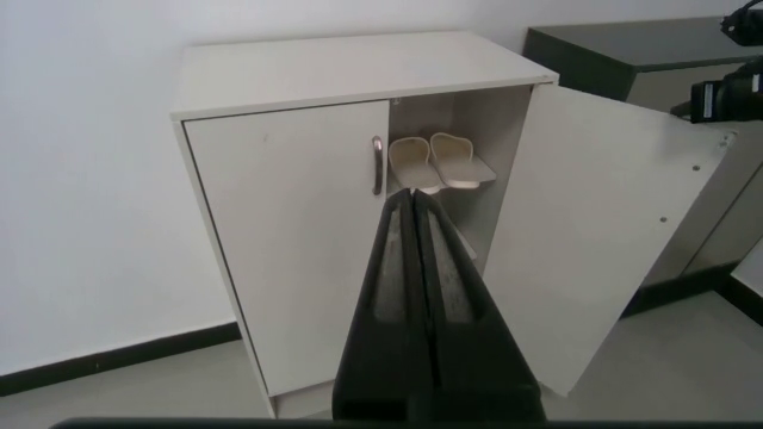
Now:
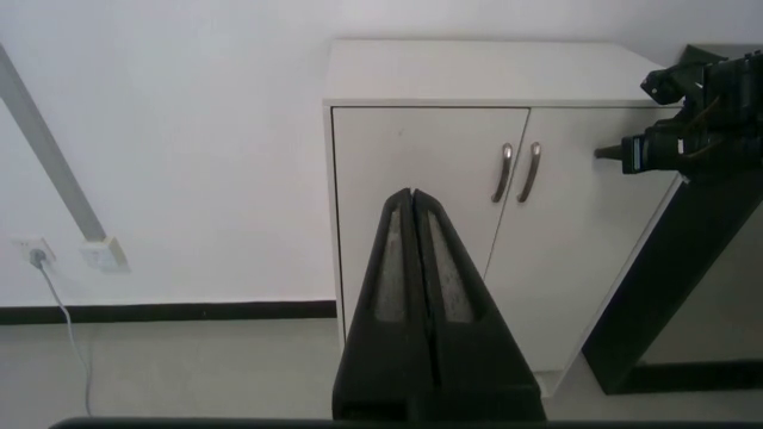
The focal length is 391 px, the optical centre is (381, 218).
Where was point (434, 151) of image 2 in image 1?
[305, 153]
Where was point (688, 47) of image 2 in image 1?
[529, 29]
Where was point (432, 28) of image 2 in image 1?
[292, 28]
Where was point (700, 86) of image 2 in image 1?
moved
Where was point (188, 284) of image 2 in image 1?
[72, 336]
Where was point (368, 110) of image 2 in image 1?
[224, 119]
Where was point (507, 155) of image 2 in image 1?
[378, 148]
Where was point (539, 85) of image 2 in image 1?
[397, 76]
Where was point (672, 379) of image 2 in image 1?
hidden
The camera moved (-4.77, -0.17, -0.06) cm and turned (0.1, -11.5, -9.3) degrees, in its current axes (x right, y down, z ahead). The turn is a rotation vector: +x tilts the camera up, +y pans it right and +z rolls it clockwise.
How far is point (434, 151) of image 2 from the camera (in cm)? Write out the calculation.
Same point in image 1: (305, 153)
Lens distortion: small
Without the rotation = (305, 153) rotated by (-0.1, 11.5, 9.3) degrees = (395, 150)
Disparity in x = 395 - 434 = -39 px
Pixels from centre = 395 - 381 = 14 px
Depth = (focal length × move right - pixels from centre × move ahead) / disparity = (391 × (-4.77) - 14 × (-0.06)) / (-39) = (-1865.07 - (-0.84)) / (-39) = -1864.23 / (-39) = 47.8 cm
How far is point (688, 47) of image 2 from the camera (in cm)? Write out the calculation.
Same point in image 1: (529, 29)
Lens distortion: small
Without the rotation = (529, 29) rotated by (-0.1, 11.5, 9.3) degrees = (661, 44)
Disparity in x = 661 - 688 = -27 px
Pixels from centre = 661 - 381 = 280 px
Depth = (focal length × move right - pixels from centre × move ahead) / disparity = (391 × (-4.77) - 280 × (-0.06)) / (-27) = (-1865.07 - (-16.8)) / (-27) = -1848.27 / (-27) = 68.5 cm
